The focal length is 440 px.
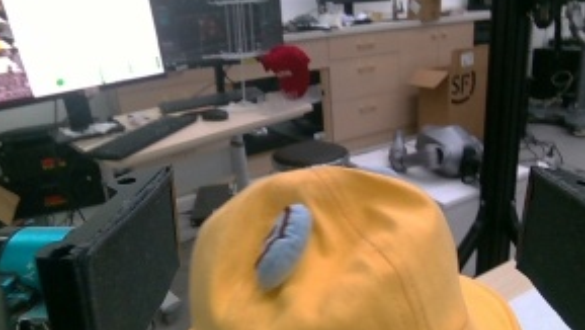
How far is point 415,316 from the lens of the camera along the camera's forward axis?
0.191 meters

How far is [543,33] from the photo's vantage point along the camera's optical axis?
378.3cm

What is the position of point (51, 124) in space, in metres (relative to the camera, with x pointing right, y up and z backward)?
(-1.388, 0.233, -2.566)

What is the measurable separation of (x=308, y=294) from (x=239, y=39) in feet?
5.381

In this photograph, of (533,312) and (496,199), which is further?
(496,199)

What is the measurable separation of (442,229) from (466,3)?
412.0 centimetres

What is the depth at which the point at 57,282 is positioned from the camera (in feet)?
0.215

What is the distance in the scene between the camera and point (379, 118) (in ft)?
10.352

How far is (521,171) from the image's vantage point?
2479mm

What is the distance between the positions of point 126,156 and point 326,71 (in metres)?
1.841

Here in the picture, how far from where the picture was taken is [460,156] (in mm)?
2356

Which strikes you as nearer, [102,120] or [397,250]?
[397,250]

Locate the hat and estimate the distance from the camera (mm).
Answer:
(332,322), 186 mm

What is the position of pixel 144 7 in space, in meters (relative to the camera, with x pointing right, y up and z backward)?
(-0.519, 0.555, -1.562)

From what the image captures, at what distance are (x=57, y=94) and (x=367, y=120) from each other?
82.84 inches

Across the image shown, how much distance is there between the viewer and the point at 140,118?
5.557 ft

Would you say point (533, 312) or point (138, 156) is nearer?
point (533, 312)

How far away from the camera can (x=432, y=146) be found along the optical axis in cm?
238.4
